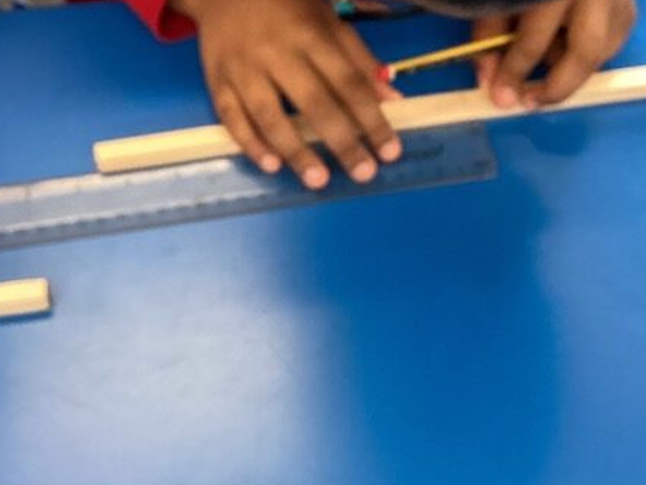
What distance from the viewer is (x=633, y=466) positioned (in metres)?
0.49

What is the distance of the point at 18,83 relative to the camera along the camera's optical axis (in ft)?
1.99

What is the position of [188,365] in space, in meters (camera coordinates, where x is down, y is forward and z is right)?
(0.06, 0.51, -0.06)

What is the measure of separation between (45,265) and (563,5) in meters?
0.30

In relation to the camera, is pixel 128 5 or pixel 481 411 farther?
pixel 128 5

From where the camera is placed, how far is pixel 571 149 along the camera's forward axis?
0.58 m

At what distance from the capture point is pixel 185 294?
0.54 metres

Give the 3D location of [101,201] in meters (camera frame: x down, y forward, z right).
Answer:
(-0.02, 0.56, -0.11)

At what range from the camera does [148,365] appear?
1.69 feet

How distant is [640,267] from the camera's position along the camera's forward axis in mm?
543

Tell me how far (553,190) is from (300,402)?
0.18 metres

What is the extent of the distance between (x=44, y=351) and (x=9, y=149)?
5.0 inches

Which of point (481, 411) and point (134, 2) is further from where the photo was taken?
point (134, 2)

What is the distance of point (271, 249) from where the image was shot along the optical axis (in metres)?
0.55

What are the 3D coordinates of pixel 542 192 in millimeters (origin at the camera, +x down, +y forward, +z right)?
(-26, 567, 113)

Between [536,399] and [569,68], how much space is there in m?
0.18

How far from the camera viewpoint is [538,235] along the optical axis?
553 millimetres

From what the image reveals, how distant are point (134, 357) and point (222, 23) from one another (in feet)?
0.64

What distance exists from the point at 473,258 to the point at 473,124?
0.08 meters

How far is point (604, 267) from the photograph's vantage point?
54 centimetres

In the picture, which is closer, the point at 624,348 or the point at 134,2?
the point at 624,348
